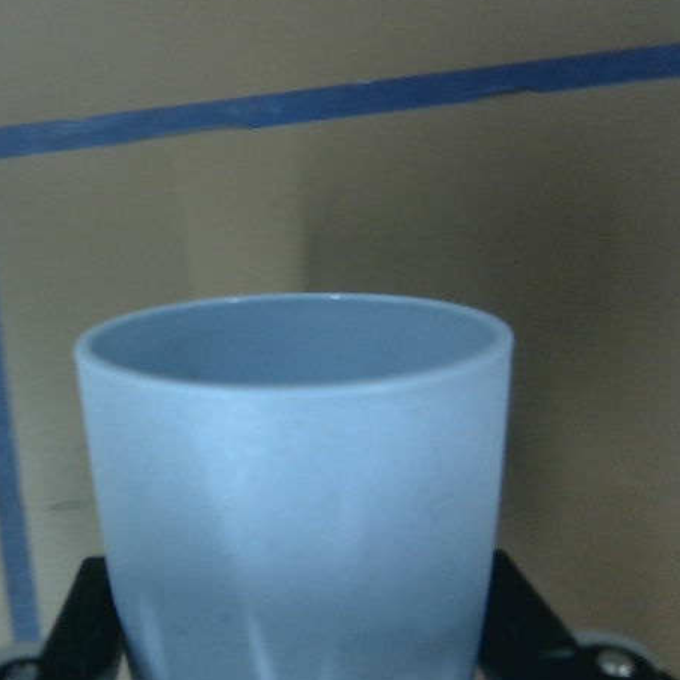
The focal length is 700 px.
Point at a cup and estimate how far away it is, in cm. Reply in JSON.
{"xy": [294, 448], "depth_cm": 12.3}
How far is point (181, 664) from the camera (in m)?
0.138
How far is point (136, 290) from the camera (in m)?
0.224
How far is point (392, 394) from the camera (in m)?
0.128
